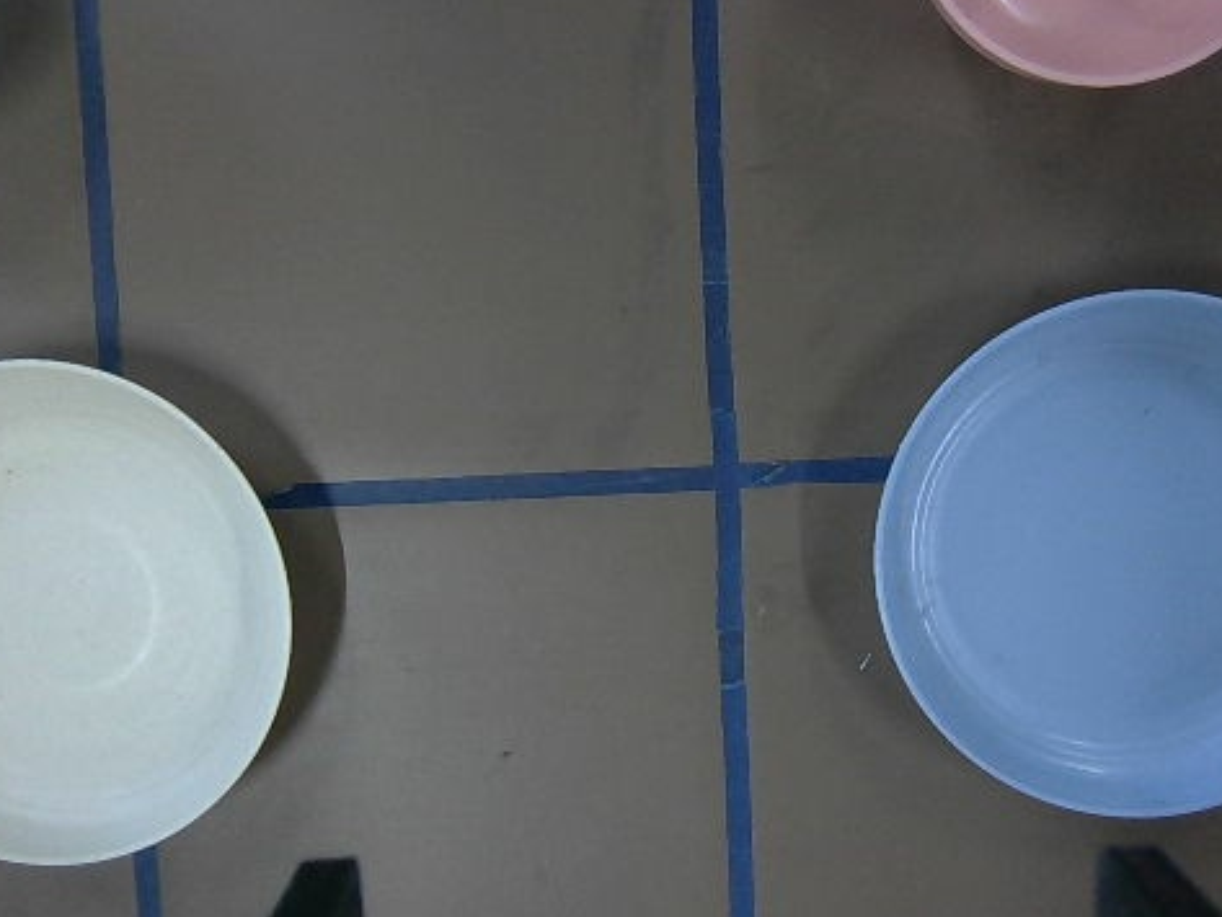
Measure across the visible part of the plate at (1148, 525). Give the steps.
Physical size ≈ 20.1 cm
Edge pixels: (1143, 293), (1143, 814)
Apparent size = 814 - 293 = 521 px
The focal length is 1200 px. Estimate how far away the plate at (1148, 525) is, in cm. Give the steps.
Depth = focal length × physical size / apparent size = 1200 × 20.1 / 521 = 46.3 cm
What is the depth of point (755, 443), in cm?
48.0
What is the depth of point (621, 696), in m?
0.49
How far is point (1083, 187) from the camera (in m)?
0.47
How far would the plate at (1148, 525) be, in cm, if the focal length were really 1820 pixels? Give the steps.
Depth = focal length × physical size / apparent size = 1820 × 20.1 / 521 = 70.2 cm
